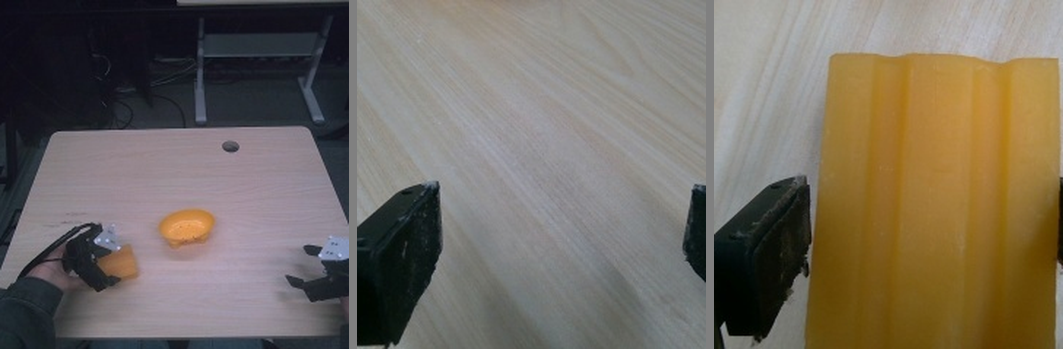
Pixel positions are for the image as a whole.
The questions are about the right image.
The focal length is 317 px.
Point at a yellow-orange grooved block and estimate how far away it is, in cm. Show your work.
Position in the image: (934, 202)
Endpoints: (817, 200), (1057, 205)
Size in pixels = √((1057 - 817)² + (205 - 200)²) = 240 px
Physical size ≈ 6.0 cm
Distance from the camera = focal length · physical size / size in pixels = 317 · 6.0 / 240 = 7.9 cm
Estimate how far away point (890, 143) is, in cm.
9.4
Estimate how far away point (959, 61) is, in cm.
9.5
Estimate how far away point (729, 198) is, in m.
0.129
